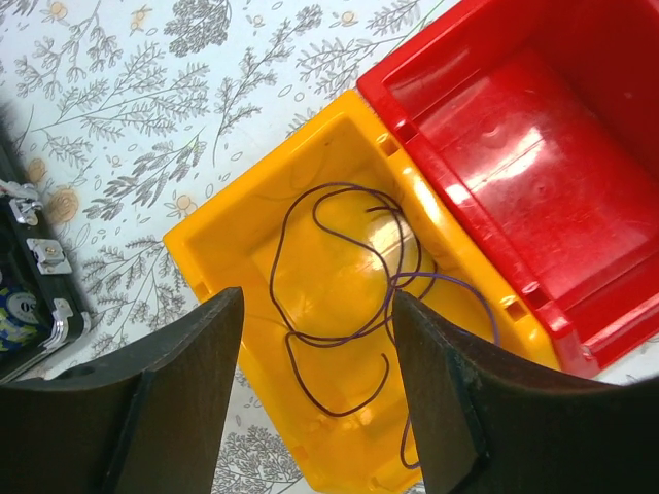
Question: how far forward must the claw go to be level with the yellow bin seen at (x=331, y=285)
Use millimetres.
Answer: 67 millimetres.

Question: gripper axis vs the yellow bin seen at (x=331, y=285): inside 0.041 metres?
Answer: No.

